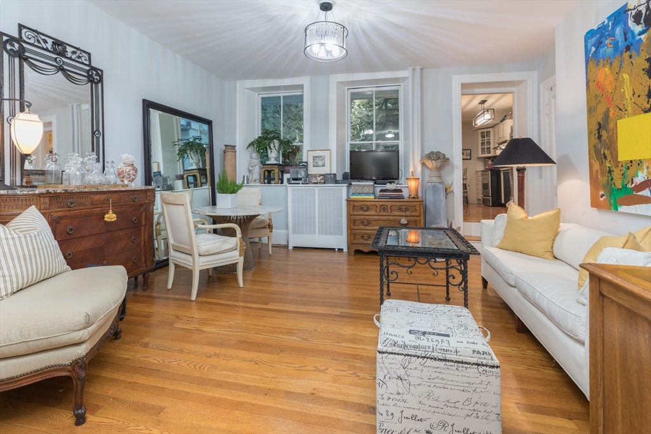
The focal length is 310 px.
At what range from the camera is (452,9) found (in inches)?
121

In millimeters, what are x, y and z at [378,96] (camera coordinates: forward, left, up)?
(5109, -872, 1974)

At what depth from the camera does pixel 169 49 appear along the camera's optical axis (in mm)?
3967

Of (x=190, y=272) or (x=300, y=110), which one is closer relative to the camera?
(x=190, y=272)

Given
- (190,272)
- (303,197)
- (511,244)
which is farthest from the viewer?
(303,197)

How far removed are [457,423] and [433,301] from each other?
1.56m

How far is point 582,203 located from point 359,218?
2.53m

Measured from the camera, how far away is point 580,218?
2830mm

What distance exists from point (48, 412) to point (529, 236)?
316 centimetres

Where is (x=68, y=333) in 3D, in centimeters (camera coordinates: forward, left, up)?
(130, 107, -49)

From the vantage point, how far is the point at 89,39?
9.84 feet

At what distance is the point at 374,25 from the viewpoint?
132 inches

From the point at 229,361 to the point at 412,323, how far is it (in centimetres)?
110

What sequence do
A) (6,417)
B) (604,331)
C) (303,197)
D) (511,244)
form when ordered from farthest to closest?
1. (303,197)
2. (511,244)
3. (6,417)
4. (604,331)

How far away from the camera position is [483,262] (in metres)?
2.99

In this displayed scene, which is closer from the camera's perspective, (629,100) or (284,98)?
(629,100)

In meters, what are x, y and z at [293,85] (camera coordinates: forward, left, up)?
(5.17, 0.53, 2.19)

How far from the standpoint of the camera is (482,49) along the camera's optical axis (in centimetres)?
400

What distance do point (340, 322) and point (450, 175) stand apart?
130 inches

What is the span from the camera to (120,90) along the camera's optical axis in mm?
3307

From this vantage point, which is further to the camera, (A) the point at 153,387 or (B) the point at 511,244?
(B) the point at 511,244

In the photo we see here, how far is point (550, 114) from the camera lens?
409 centimetres

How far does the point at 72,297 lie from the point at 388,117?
469 cm
